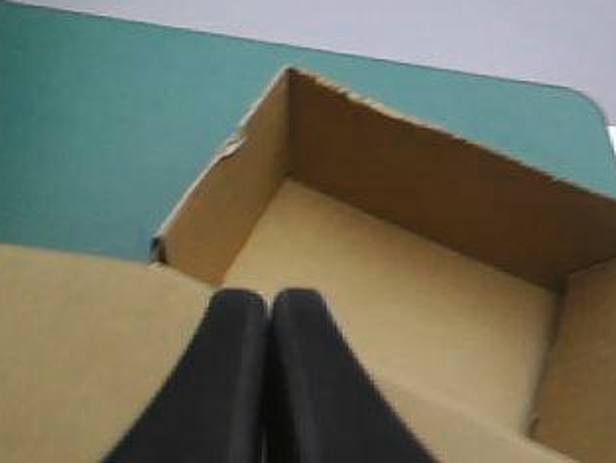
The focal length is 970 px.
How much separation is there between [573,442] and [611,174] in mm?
297

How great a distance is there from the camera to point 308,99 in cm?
67.0

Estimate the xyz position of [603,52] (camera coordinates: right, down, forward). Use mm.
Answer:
(620, -378, 2057)

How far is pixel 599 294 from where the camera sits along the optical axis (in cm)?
64.3

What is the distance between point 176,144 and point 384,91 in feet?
0.639

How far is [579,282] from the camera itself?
67.2 cm

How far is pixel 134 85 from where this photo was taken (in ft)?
2.555

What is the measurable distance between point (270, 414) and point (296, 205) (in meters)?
0.616

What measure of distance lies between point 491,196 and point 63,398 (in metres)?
0.321

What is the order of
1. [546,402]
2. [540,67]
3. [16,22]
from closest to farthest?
[546,402]
[16,22]
[540,67]

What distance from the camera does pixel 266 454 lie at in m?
0.115

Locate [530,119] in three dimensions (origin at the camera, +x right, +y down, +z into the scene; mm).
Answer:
(189, -96, 836)

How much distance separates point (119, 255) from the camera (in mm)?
663

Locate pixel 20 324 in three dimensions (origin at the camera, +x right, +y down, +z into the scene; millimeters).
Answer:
(-149, 48, 510)

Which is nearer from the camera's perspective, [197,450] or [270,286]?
[197,450]

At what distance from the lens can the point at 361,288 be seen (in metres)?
0.683

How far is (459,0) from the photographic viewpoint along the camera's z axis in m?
2.084

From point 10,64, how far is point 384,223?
1.070ft

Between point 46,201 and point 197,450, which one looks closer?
point 197,450

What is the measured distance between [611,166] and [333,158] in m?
0.253

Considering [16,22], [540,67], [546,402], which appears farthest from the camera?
[540,67]

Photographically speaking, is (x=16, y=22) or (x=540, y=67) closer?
(x=16, y=22)

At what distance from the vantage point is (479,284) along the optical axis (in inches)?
27.74
